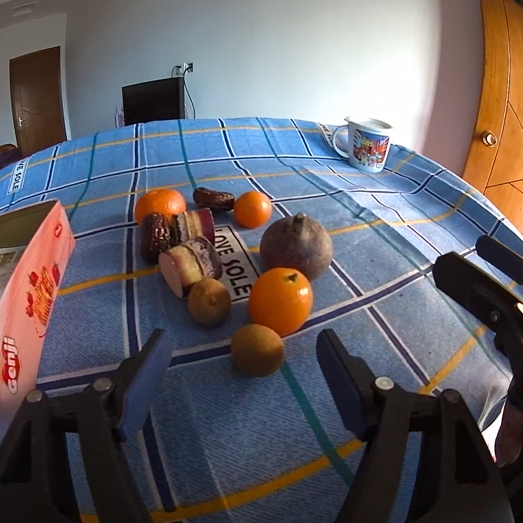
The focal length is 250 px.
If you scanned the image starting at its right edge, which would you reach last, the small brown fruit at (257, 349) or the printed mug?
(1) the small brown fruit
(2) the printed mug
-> 1
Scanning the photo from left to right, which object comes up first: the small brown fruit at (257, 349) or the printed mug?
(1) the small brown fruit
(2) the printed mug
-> 1
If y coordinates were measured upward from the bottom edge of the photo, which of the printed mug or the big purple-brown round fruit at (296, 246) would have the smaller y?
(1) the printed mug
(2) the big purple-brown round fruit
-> 2
